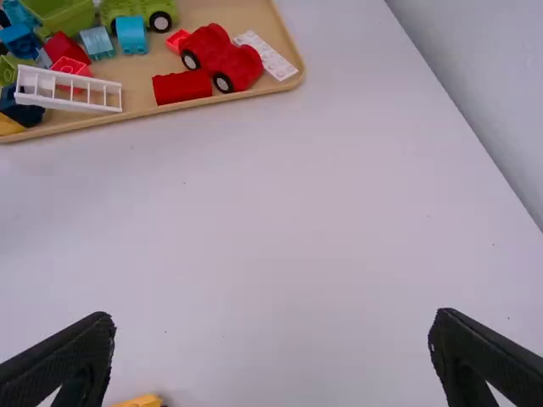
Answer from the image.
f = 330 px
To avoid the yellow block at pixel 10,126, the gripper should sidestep right.
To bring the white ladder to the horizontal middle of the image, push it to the right.
